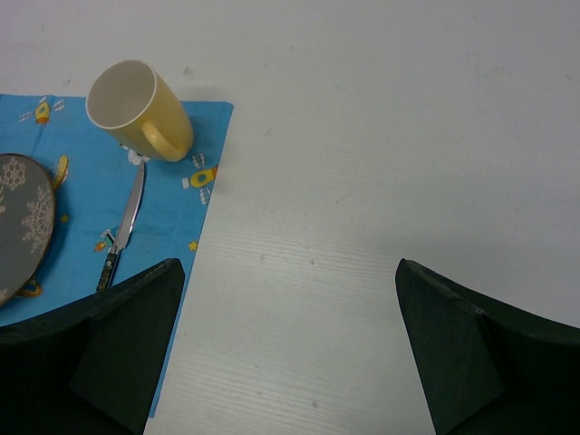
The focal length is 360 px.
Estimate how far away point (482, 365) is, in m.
0.080
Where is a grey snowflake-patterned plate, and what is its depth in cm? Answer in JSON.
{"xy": [27, 194], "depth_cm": 45.5}
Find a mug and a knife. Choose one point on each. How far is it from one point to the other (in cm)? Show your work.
Mug: at (131, 103), depth ≈ 38.3 cm
Knife: at (121, 239), depth ≈ 41.3 cm
Offset in the image plane ≈ 15.1 cm
Depth offset = 41.3 - 38.3 = 3.0 cm
Total distance = √(offset in the image plane² + depth offset²) = √(15.1² + 3.0²) = 15.4 cm
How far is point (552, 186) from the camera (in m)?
0.330
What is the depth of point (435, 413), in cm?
10.7
